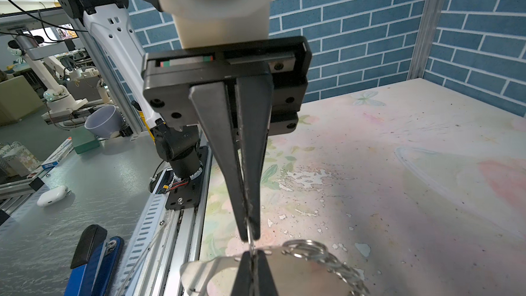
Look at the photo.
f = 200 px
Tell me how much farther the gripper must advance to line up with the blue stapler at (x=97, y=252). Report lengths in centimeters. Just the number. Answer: 14.8
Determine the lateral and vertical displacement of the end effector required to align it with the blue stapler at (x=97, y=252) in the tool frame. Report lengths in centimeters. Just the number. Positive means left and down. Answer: 24.4, 19.6
